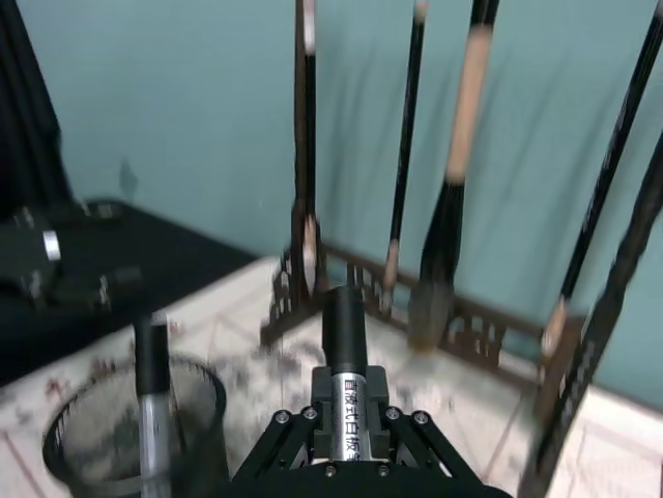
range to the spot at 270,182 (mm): 543
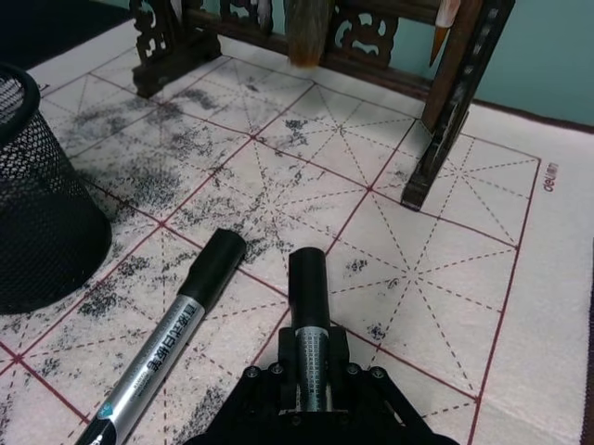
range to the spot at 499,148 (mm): 285
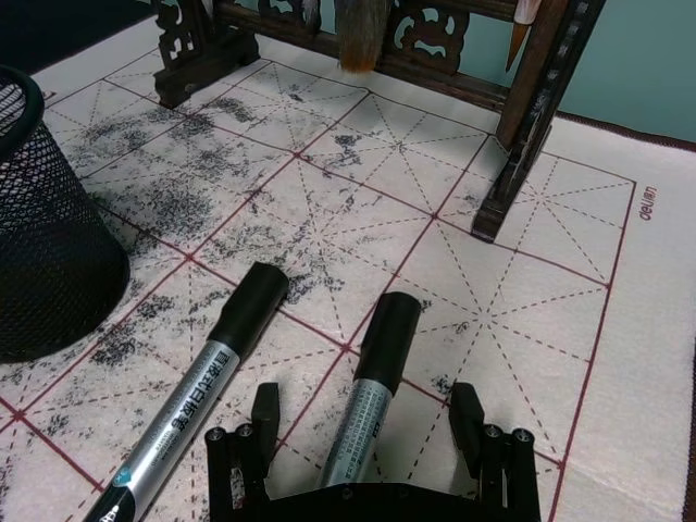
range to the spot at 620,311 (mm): 214
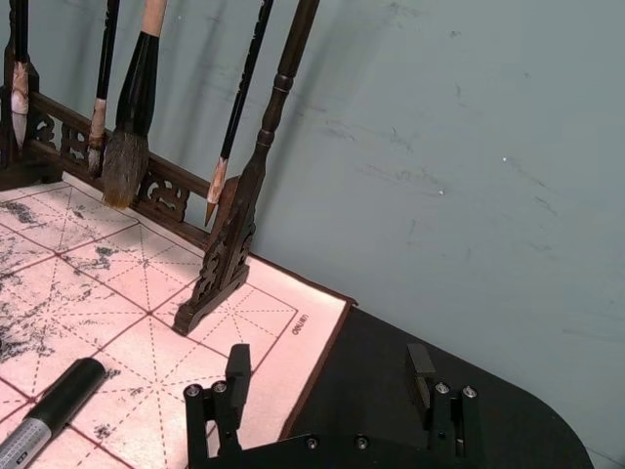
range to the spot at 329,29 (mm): 358
